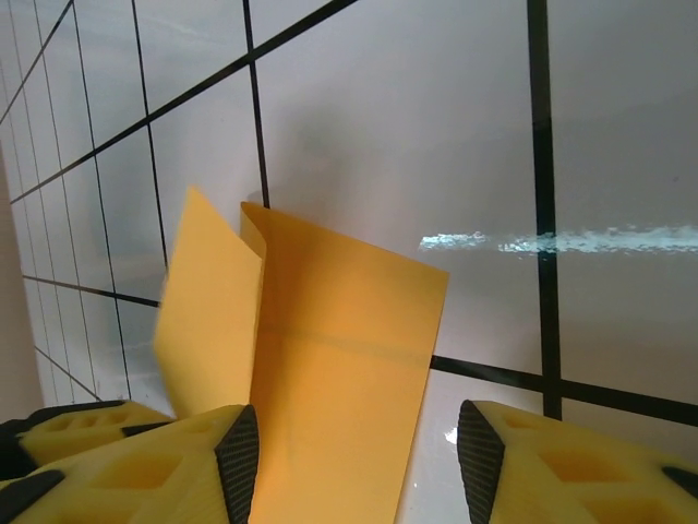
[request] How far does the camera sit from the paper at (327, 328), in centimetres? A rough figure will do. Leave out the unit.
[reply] 14
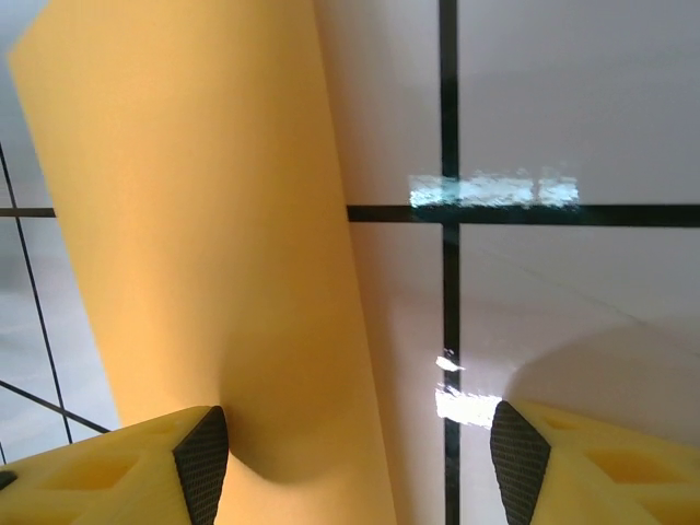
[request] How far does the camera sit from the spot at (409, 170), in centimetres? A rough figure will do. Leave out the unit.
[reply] 9
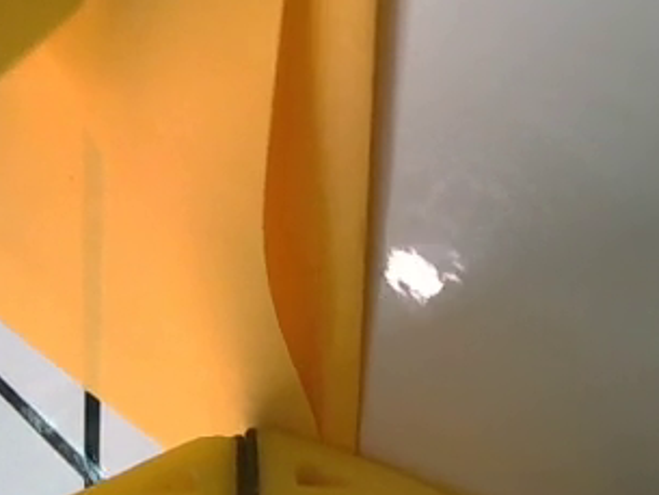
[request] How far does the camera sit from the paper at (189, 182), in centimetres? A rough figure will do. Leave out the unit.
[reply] 9
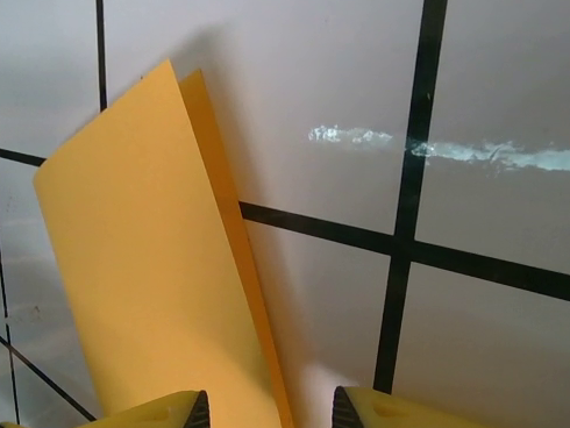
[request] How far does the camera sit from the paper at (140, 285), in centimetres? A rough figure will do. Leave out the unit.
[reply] 13
